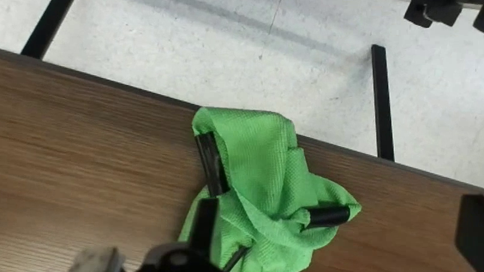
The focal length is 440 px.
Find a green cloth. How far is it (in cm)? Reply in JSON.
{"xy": [275, 187], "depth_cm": 33.1}
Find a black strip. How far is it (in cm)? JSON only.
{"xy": [43, 33], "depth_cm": 77.9}
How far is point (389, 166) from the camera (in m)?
0.37
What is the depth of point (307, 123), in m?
1.15
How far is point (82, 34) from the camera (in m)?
1.02
